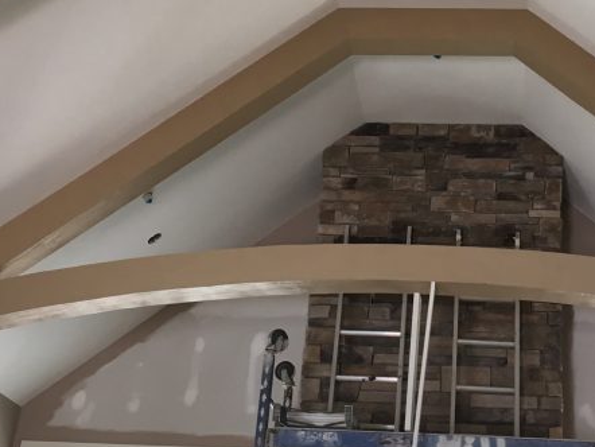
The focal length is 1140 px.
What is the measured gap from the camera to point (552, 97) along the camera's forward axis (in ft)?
20.9

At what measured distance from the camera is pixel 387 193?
7.16 m

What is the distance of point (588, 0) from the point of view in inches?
206

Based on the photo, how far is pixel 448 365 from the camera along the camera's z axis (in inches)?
265

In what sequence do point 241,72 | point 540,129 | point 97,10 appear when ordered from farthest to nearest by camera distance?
point 540,129 → point 241,72 → point 97,10

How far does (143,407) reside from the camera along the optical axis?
7.14 metres

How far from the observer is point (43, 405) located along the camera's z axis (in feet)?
23.8

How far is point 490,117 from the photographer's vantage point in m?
7.13

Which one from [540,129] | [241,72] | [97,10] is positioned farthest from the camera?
[540,129]

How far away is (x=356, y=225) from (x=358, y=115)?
2.31 feet

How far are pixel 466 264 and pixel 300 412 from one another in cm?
160

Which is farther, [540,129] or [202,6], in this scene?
[540,129]

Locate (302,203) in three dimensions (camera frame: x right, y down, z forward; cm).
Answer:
(4, -13, 756)

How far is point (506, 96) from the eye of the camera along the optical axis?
22.2 feet

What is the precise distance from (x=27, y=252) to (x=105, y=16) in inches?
51.4

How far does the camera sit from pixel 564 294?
4.77 m

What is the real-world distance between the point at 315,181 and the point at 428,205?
2.63 ft

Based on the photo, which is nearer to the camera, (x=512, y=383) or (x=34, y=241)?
(x=34, y=241)

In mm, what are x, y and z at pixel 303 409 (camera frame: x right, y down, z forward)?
(42, 1049, 6552)

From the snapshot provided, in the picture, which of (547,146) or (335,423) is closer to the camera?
(335,423)

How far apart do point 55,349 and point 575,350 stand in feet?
10.1

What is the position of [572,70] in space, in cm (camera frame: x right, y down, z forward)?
(140, -78, 566)

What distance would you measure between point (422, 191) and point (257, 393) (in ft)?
5.22
